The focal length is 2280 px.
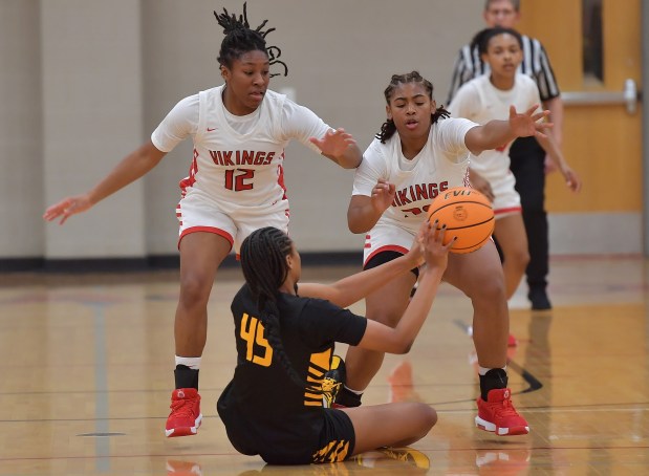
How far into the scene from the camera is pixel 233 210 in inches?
430

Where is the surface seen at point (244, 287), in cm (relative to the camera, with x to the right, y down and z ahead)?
(-31, 20, 902)

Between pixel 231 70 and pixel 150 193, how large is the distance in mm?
14218

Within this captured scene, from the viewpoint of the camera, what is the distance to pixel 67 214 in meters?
11.0

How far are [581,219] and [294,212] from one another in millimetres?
3237

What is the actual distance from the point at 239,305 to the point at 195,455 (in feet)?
3.45

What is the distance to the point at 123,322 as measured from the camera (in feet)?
58.3

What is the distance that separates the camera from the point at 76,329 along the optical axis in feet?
56.0

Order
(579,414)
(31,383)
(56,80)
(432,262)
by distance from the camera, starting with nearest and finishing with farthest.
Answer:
(432,262)
(579,414)
(31,383)
(56,80)

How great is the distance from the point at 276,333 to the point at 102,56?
1558 centimetres

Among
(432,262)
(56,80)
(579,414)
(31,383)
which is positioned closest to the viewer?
(432,262)

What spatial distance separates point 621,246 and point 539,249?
694cm

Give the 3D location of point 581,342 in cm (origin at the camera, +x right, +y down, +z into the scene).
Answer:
(172, 70, 1524)

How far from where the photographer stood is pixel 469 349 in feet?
49.2

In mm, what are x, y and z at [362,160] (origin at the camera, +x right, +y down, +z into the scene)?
(173, -353, 10461)

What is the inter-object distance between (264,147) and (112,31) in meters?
13.2

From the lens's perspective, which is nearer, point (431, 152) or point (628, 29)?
point (431, 152)

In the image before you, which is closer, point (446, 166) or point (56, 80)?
point (446, 166)

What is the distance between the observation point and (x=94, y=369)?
14.0m

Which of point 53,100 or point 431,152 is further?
point 53,100

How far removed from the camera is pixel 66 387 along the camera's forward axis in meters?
12.8

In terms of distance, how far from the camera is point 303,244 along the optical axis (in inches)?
987

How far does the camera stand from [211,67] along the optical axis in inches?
964
